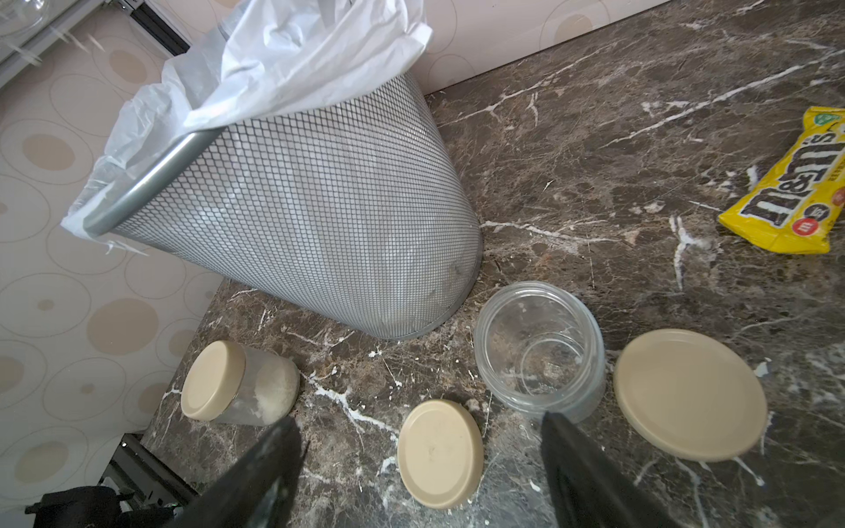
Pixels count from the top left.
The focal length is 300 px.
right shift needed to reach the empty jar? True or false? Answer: true
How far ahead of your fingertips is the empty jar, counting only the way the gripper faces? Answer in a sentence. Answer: Moving straight along its axis, the tool tip reaches the level of the empty jar after 158 mm.
